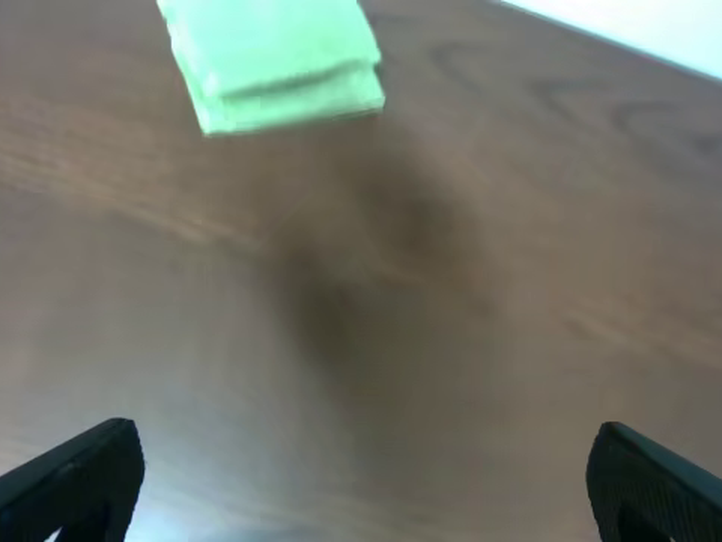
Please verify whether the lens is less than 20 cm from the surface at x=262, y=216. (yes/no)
No
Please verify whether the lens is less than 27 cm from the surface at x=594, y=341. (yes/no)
No
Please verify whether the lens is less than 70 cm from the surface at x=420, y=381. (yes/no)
Yes
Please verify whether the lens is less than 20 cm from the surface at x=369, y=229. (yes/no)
No
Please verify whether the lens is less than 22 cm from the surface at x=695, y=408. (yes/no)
No
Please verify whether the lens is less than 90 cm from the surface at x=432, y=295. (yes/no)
Yes
